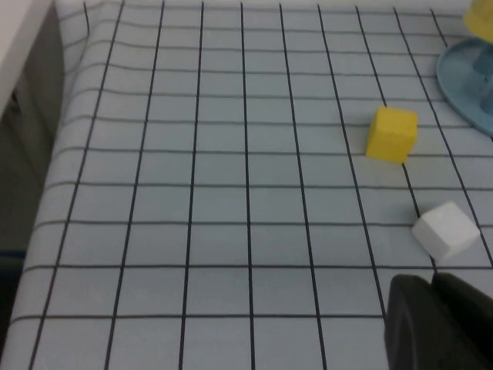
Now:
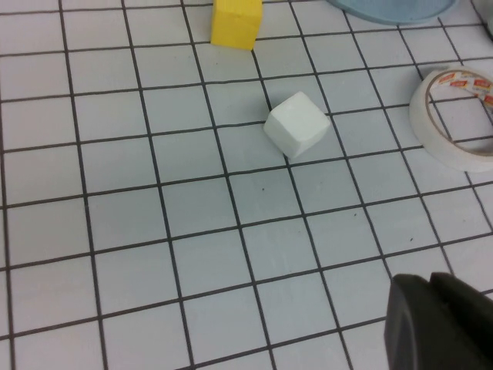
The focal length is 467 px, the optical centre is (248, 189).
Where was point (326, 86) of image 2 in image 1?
[474, 201]
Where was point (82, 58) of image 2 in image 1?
[258, 158]
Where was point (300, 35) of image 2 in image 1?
[449, 154]
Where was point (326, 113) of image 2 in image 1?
[475, 224]
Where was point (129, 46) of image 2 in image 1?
[296, 153]
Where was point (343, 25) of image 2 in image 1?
[491, 150]
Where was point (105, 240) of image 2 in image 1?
[263, 307]
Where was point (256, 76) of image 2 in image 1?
[406, 186]
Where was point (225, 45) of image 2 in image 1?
[378, 158]
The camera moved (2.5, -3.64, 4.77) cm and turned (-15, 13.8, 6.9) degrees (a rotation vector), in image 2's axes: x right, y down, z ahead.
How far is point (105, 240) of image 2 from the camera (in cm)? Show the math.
Match in image 1: (263, 307)
Lens distortion: small
Corrected for the turn = (263, 307) rotated by (15, -13.8, -6.9) degrees = (157, 187)
Shift in y = 187 - 240 = -53 px
Pixels from centre = 187 - 189 = -2 px
Depth = (focal length * move down - pixels from centre * move ahead) / shift = (467 * (-3.64) - (-2) * 4.77) / (-53) = (-1699.88 - (-9.54)) / (-53) = -1690.34 / (-53) = 31.9 cm
